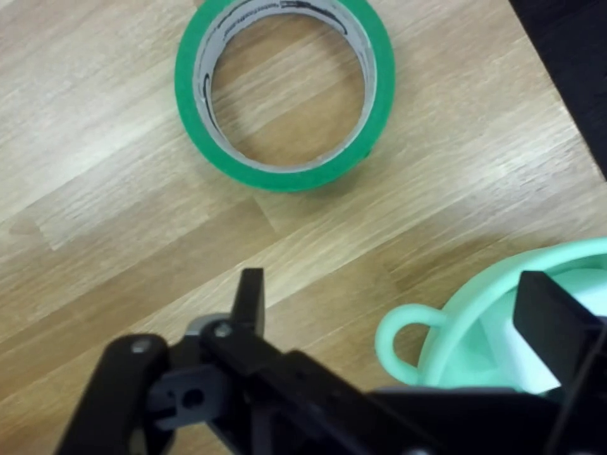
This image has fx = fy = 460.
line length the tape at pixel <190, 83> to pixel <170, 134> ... 36 mm
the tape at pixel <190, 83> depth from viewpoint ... 211 mm
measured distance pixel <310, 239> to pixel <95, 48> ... 146 mm
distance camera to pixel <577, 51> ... 987 mm
